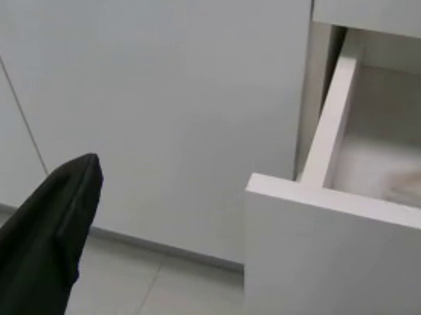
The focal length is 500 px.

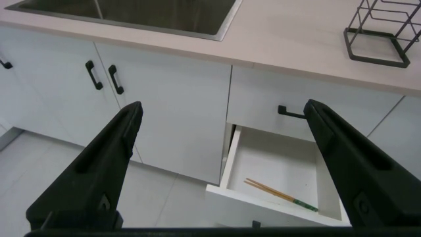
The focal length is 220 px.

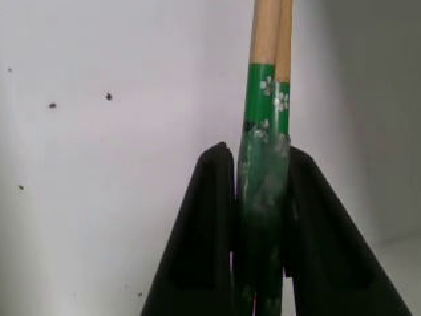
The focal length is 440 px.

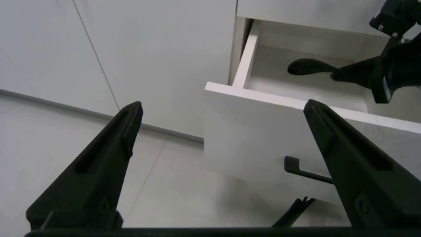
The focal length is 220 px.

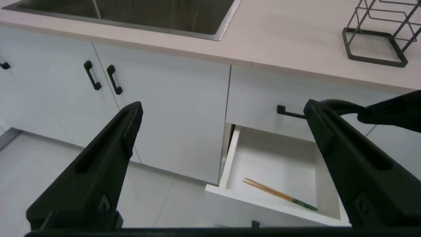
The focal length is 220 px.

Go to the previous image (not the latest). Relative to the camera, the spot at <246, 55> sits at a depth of 40.8 centimeters.
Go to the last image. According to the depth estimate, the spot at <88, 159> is 8.5 centimeters from the camera.
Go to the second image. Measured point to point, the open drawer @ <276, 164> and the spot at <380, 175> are 72.8 centimeters apart.
